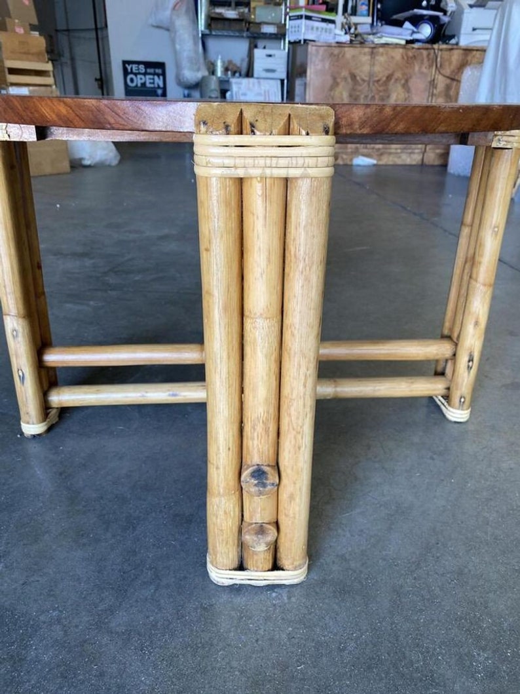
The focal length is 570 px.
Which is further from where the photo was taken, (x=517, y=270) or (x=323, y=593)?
(x=517, y=270)

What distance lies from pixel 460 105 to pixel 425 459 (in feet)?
2.38

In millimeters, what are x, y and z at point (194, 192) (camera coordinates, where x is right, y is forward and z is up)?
(-475, 4090, 1115)

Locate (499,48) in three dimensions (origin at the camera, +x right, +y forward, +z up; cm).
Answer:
(166, 394, 207)

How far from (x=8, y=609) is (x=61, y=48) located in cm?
1089

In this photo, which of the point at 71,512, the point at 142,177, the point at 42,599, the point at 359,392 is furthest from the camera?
the point at 142,177

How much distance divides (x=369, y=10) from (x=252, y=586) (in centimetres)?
634

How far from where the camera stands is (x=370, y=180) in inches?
187

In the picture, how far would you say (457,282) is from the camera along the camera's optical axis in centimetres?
140

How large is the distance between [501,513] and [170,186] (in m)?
3.77

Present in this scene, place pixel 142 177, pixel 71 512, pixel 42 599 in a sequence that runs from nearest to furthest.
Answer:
1. pixel 42 599
2. pixel 71 512
3. pixel 142 177

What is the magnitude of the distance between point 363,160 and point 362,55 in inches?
36.6

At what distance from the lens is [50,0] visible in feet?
31.2

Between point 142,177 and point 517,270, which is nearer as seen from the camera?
point 517,270

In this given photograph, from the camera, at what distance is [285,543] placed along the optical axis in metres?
0.89

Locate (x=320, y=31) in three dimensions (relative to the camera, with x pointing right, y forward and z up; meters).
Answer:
(0.59, 5.55, 3.09)

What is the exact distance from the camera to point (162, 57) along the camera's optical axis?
7055 mm

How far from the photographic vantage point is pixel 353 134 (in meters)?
0.83

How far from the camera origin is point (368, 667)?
2.55 ft

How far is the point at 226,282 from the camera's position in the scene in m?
0.74

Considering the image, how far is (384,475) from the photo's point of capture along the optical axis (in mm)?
1186

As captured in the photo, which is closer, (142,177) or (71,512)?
(71,512)

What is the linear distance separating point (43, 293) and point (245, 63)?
637 cm
